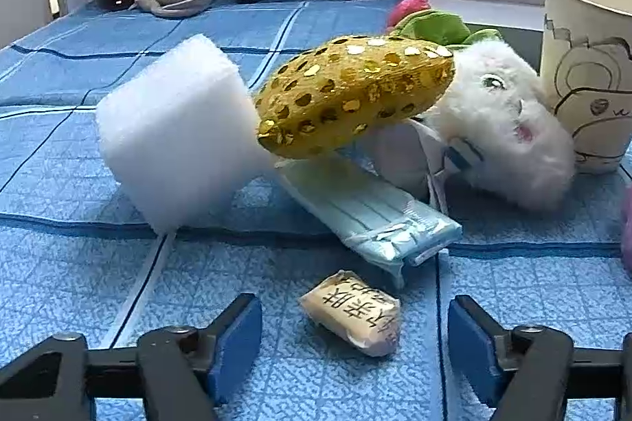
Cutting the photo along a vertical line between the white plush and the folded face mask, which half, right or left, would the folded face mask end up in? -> Left
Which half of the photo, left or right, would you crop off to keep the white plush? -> Left
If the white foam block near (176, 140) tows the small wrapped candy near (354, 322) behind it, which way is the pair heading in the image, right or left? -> Left
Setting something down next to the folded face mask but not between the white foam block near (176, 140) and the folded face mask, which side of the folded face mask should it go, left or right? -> Right
